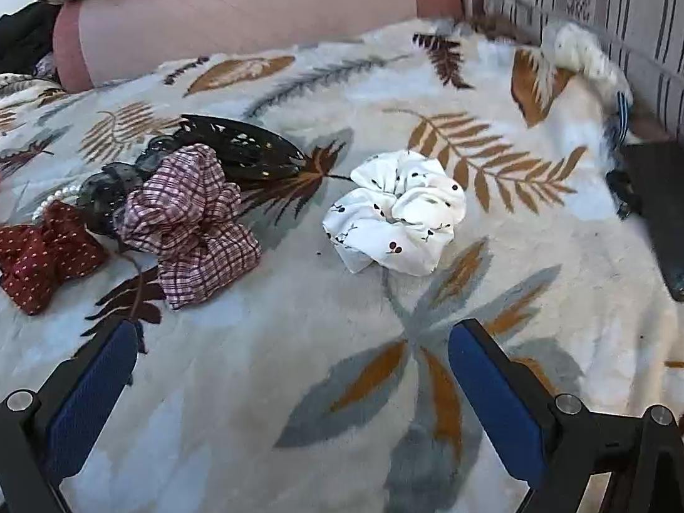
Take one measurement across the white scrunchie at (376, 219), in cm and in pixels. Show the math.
Actual span ≈ 6.3 cm
Opposite edges: (350, 191), (445, 245)
Apparent span = √((445 - 350)² + (245 - 191)²) = 109 px
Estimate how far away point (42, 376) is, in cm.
17.6
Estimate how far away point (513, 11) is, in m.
0.480
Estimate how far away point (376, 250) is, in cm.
18.3
